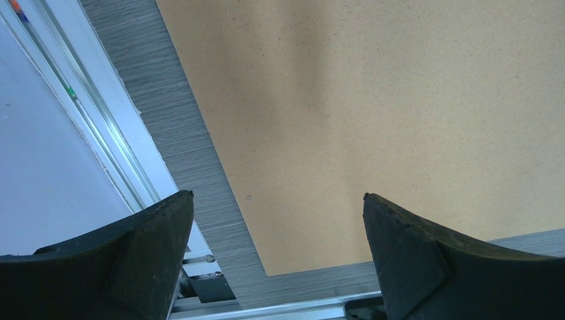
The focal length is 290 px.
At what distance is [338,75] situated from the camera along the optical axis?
19.4cm

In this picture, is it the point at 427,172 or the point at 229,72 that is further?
the point at 427,172

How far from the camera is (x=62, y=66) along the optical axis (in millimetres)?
207

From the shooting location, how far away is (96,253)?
0.238ft

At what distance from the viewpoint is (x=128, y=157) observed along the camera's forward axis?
9.84 inches

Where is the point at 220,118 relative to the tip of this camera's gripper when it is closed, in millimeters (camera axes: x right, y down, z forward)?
(-42, -50, 61)

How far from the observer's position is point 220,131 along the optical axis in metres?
0.216

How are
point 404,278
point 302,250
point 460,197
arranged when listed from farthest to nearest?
point 302,250 > point 460,197 > point 404,278

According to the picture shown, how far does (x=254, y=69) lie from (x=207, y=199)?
0.397ft

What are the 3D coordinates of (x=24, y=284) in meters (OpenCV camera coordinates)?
(-0.047, 0.022, 0.052)

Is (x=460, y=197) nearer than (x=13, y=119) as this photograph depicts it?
No

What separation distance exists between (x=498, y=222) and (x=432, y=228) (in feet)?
0.764

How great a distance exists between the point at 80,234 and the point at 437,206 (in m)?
0.319

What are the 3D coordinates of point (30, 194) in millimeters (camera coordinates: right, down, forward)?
(-190, 24, 214)

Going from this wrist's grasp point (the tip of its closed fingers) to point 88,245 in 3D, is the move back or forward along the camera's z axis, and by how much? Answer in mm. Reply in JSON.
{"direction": "back", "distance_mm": 71}

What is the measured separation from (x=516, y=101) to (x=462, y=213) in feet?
0.353

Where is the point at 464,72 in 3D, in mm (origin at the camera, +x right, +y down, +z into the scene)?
(123, -61, 193)

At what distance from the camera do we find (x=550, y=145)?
0.732ft

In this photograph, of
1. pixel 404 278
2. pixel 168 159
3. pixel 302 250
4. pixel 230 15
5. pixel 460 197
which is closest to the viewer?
pixel 404 278

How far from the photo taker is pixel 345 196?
0.249 m

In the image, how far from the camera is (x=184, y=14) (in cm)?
17.4

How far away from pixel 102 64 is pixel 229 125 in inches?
3.94

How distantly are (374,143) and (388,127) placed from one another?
1.7 centimetres

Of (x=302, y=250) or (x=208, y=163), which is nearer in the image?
(x=208, y=163)

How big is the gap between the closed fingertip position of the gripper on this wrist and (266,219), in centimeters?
11.9

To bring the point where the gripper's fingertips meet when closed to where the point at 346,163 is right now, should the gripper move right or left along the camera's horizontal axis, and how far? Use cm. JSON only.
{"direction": "right", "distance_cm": 5.4}

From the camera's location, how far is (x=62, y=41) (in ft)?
0.648
